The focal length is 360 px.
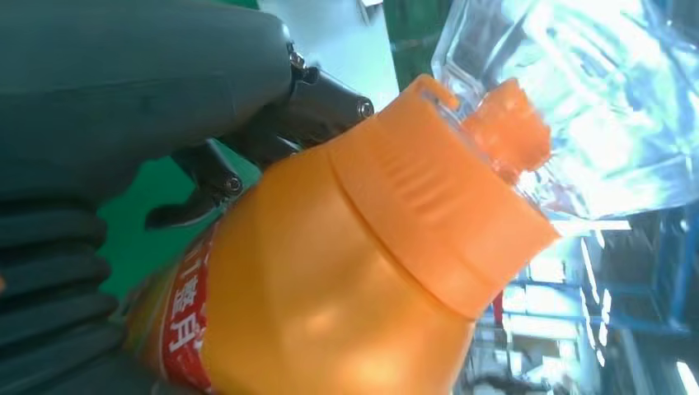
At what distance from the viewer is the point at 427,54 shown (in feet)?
7.294

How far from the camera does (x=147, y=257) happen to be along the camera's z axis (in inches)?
13.89

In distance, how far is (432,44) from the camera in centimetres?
218.9

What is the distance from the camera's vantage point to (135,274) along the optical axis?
1.123 feet
